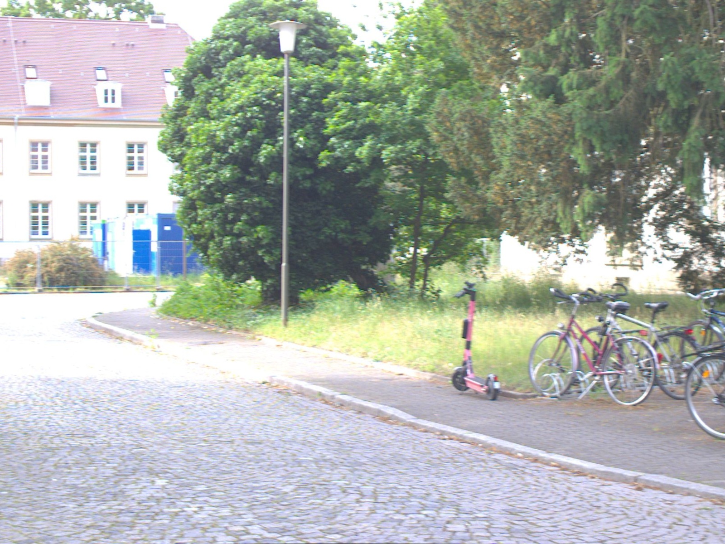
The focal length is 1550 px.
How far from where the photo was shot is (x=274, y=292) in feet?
109

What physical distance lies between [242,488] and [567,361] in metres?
6.99

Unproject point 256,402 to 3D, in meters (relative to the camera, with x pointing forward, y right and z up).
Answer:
(16.42, -1.12, -1.37)

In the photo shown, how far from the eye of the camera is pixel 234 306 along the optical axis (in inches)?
1282

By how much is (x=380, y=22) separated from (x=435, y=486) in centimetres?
2192

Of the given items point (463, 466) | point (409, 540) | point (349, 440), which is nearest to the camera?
point (409, 540)

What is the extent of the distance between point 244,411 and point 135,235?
59.7 m

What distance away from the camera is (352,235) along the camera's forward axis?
98.9ft

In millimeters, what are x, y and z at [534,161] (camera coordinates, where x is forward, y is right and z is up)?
(22542, 2489, 1595)

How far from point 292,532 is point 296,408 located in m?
7.65

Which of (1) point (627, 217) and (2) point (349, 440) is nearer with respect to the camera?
(2) point (349, 440)

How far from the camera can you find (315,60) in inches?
1242

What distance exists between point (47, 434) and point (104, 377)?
19.9 ft

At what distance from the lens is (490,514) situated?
913 centimetres

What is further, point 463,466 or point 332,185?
point 332,185

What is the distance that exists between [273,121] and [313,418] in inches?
609

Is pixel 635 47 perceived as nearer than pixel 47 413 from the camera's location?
No

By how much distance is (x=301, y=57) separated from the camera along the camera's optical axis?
27119 millimetres

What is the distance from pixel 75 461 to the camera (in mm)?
11348

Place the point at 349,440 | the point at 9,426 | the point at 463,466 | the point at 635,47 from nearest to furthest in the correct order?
1. the point at 463,466
2. the point at 349,440
3. the point at 9,426
4. the point at 635,47

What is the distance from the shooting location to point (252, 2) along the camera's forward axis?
106ft

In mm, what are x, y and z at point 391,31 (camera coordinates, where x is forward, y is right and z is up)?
(29928, 567, 4600)

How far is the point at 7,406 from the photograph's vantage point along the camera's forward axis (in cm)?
1550
